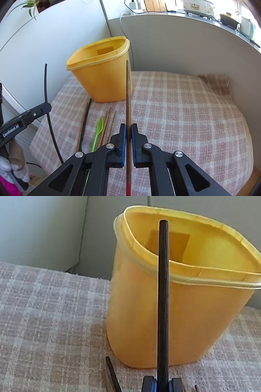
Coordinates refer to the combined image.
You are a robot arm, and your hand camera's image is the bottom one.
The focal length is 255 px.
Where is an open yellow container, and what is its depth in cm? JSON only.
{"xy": [180, 291], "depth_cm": 18.9}
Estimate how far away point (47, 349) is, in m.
0.25
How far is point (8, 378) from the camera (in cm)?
21.4
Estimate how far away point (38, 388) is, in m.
0.22
